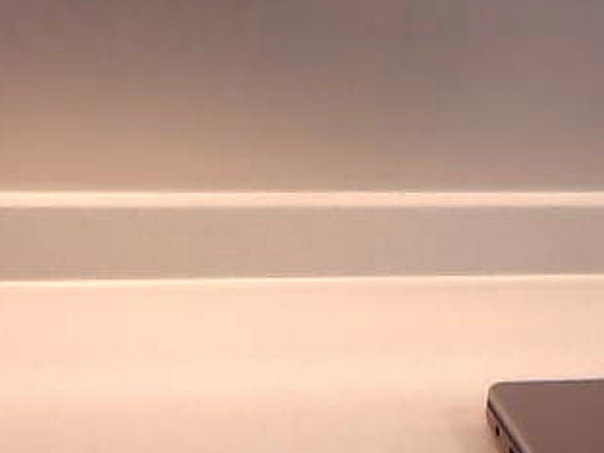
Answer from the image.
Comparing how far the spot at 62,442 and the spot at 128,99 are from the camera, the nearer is the spot at 62,442.
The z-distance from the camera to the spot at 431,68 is 52 centimetres.
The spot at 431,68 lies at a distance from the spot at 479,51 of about 3 centimetres.
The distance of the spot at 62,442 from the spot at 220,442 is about 7 centimetres.
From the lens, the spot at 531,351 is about 47 centimetres away.
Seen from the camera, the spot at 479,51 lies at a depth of 52 centimetres.
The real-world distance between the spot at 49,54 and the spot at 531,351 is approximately 31 centimetres.
